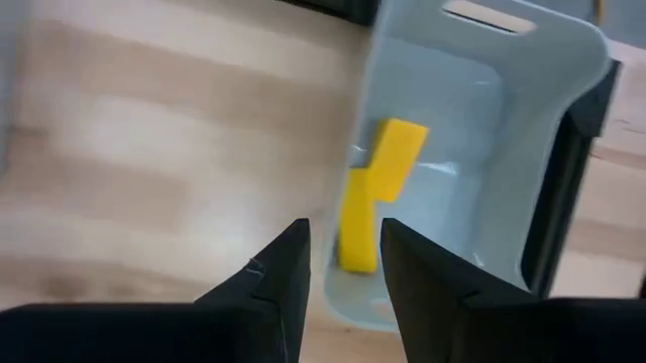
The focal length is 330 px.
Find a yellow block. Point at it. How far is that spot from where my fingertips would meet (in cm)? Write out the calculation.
Where the fingertips would meet: pixel (354, 236), depth ~ 10.9 cm
Yellow block: pixel (402, 134), depth ~ 23.4 cm
Forward = object depth - fingertip depth = 23.4 - 10.9 = 12.5 cm
Right of the fingertips ~ 4.7 cm
Down from the fingertips ~ -5.1 cm
Distance = sqrt(forward**2 + right**2 + down**2) = sqrt(12.5**2 + 4.7**2 + (-5.1)**2) = 14.3 cm
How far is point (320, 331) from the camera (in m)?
0.268
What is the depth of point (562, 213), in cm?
26.2
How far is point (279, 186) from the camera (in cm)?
25.1
